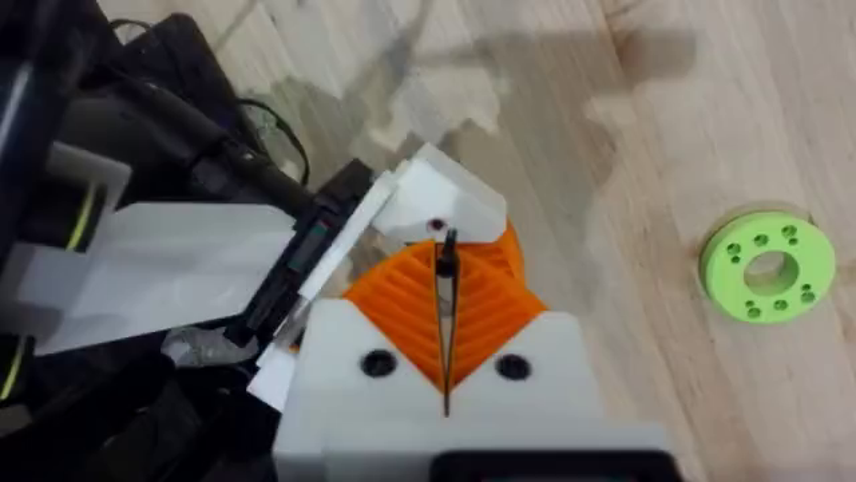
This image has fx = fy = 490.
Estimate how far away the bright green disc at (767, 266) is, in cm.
38.1
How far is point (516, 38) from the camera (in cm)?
36.3
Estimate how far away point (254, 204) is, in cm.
23.1
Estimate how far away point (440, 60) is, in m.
0.38
